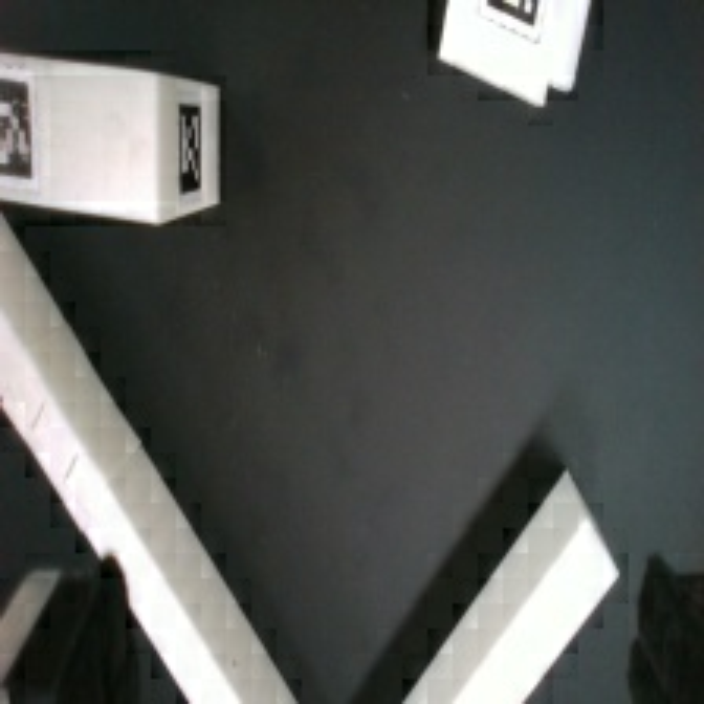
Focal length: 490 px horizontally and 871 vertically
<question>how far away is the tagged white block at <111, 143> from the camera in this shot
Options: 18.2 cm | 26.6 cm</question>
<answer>18.2 cm</answer>
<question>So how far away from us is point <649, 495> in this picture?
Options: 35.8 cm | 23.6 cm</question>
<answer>23.6 cm</answer>
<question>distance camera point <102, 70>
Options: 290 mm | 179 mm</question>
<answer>179 mm</answer>
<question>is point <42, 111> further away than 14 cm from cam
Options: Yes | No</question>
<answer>Yes</answer>
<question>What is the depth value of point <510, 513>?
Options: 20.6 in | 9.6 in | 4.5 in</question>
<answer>9.6 in</answer>
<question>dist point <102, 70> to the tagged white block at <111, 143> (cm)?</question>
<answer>1.4 cm</answer>
